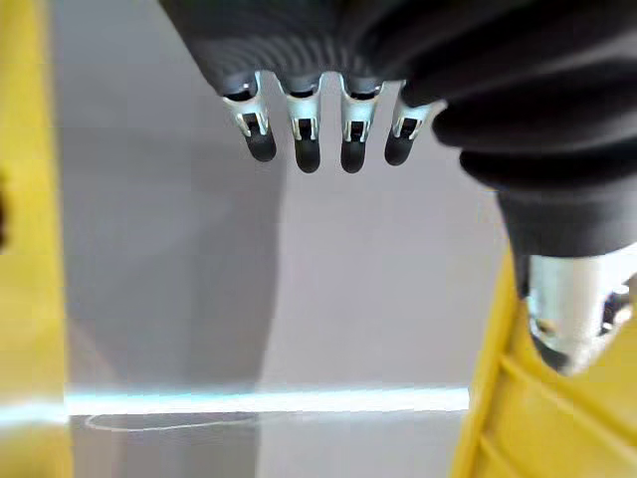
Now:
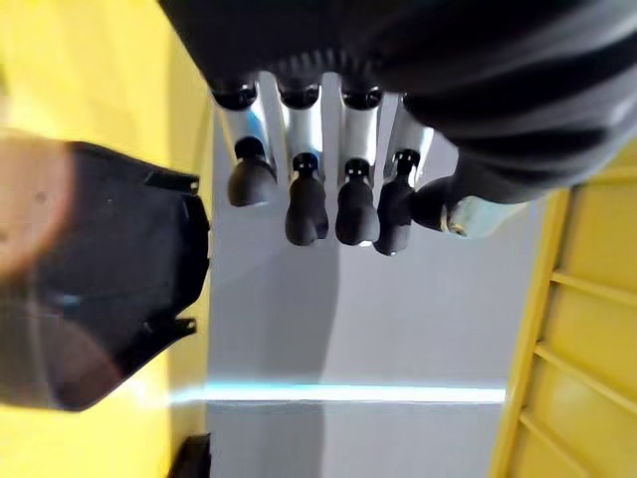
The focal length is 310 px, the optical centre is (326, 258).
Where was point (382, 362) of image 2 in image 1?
[330, 363]
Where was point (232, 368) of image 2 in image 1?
[143, 378]
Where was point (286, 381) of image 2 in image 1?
[213, 390]
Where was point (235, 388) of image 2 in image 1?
[148, 402]
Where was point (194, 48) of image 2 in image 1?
on the gripper
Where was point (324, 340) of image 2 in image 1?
[261, 339]
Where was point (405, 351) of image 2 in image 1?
[356, 348]
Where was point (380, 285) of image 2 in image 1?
[328, 274]
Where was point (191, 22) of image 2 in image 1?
on the gripper
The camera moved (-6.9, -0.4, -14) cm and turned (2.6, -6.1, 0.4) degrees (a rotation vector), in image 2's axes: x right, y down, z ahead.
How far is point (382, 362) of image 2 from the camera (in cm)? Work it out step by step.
Same point in image 1: (330, 363)
Lens distortion: small
Without the rotation = (330, 363) rotated by (-2.6, 6.1, -0.4) degrees = (364, 380)
Shift in x = 364 - 382 = -18 px
Pixels from centre = 364 - 326 = 38 px
Depth = (focal length * move right - pixels from centre * move ahead) / shift = (310 * (-6.9) - 38 * (-14)) / (-18) = (-2139 - (-532)) / (-18) = -1607 / (-18) = 89.3 cm
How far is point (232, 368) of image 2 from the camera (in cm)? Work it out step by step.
Same point in image 1: (143, 378)
Lens distortion: small
Without the rotation = (143, 378) rotated by (-2.6, 6.1, -0.4) degrees = (183, 389)
Shift in x = 183 - 232 = -49 px
Pixels from centre = 183 - 326 = -143 px
Depth = (focal length * move right - pixels from centre * move ahead) / shift = (310 * (-6.9) - (-143) * (-14)) / (-49) = (-2139 - 2002) / (-49) = -4141 / (-49) = 84.5 cm
